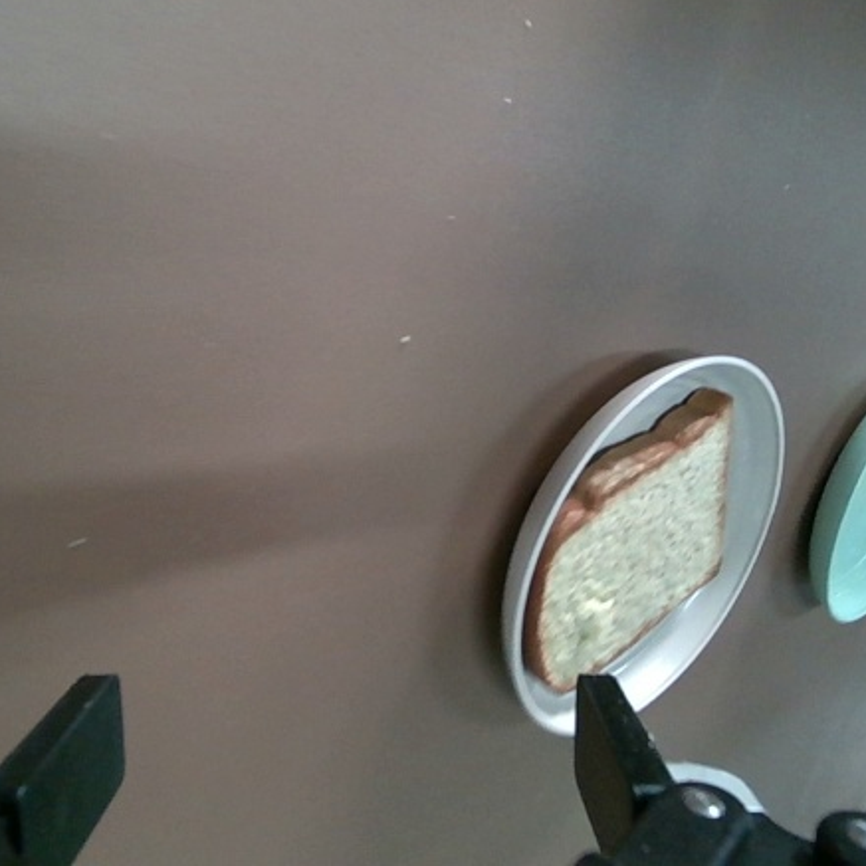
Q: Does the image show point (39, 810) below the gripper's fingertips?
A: Yes.
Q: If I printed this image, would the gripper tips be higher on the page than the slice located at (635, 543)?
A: No.
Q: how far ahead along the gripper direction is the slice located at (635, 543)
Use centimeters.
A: 19.5 cm or so.
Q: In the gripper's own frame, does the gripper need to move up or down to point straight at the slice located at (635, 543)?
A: You'd move down.
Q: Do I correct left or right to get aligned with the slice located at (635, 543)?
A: Right, that's it.
